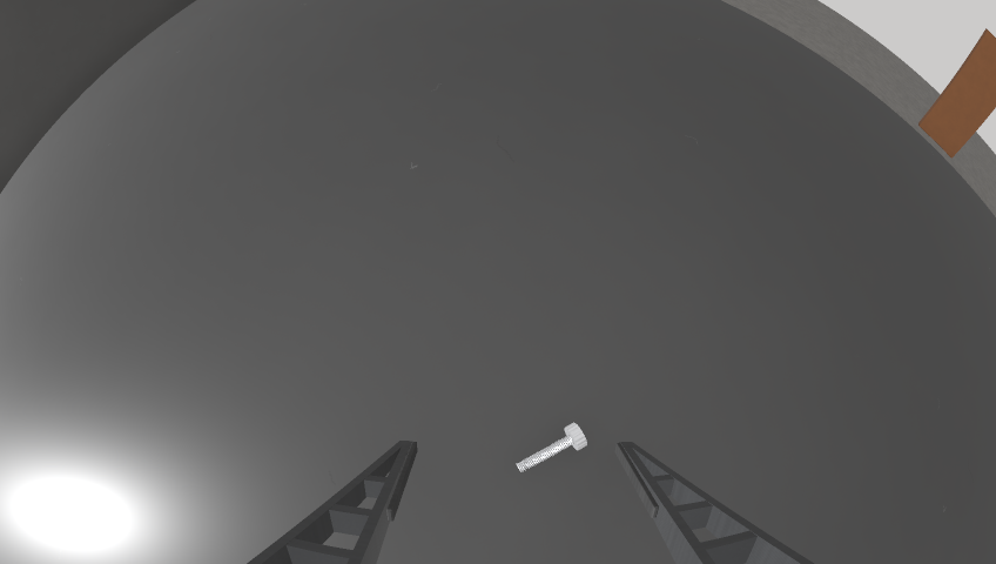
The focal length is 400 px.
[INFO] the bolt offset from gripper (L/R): right 14mm
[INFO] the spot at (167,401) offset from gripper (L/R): left 159mm
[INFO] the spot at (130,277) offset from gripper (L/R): left 218mm
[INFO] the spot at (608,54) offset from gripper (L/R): right 72mm
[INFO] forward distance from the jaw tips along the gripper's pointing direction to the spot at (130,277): 44mm
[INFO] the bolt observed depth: 128mm
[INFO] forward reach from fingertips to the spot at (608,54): 135mm
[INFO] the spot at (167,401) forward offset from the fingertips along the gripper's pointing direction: 9mm
